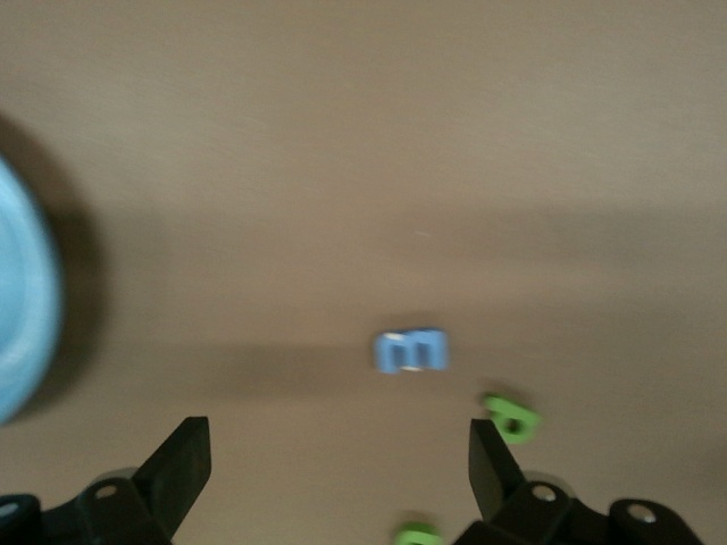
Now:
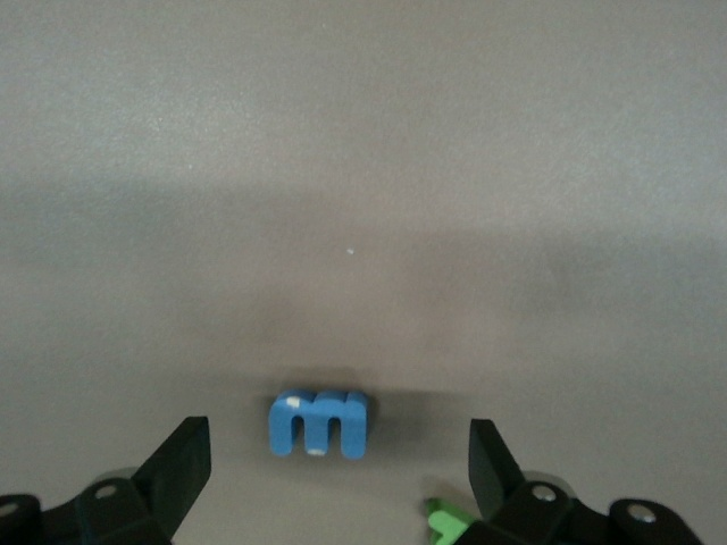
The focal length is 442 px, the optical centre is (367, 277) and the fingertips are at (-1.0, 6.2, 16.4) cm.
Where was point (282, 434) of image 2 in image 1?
[385, 359]
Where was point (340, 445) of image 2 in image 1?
[430, 361]
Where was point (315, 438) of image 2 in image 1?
[411, 359]
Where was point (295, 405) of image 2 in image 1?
[393, 338]
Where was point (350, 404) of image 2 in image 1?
[433, 333]
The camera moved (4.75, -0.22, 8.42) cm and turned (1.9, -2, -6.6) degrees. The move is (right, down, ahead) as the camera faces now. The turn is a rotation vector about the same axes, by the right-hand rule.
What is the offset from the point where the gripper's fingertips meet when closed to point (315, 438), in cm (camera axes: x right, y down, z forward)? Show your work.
In image 1: (411, 359)
Lens distortion: small
With the camera's turn undone = (411, 359) rotated by (-1.9, 2, 6.6) degrees = (416, 380)
Shift in x = 416 − 315 = 101 px
Pixels from centre = 416 − 367 = 49 px
Depth = (focal length × move right − pixels from centre × move ahead) ÷ shift = (442 × 4.75 − 49 × 8.42) ÷ 101 = (2099.5 − 412.58) ÷ 101 = 1686.92 ÷ 101 = 16.7 cm
Right of the camera = (x − centre x) × depth ÷ focal length = (315 − 367) × 16.7 ÷ 442 = -2.0 cm
Down from the camera = (y − centre y) × depth ÷ focal length = (438 − 277) × 16.7 ÷ 442 = 6.1 cm
From the fingertips = (right, down, depth) − fingertips = (-2.0, 6.1, 16.7) − (-1.0, 6.2, 16.4) = (-1.0, -0.1, 0.3) cm
If I closed now, would that point be between the fingertips? yes
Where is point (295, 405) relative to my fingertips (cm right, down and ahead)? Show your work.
In image 1: (393, 338)
Lens distortion: small
With the camera's turn undone = (393, 338) rotated by (-1.9, 2, 6.6) degrees = (401, 357)
Shift in x = 401 − 295 = 106 px
Pixels from centre = 401 − 367 = 34 px
Depth = (focal length × move right − pixels from centre × move ahead) ÷ shift = (442 × 4.75 − 34 × 8.42) ÷ 106 = (2099.5 − 286.28) ÷ 106 = 1813.22 ÷ 106 = 17.1 cm
Right of the camera = (x − centre x) × depth ÷ focal length = (295 − 367) × 17.1 ÷ 442 = -2.8 cm
Down from the camera = (y − centre y) × depth ÷ focal length = (405 − 277) × 17.1 ÷ 442 = 5.0 cm
From the fingertips = (right, down, depth) − fingertips = (-2.8, 5.0, 17.1) − (-1.0, 6.2, 16.4) = (-1.8, -1.2, 0.7) cm
If I closed now, would that point be between the fingertips? maybe
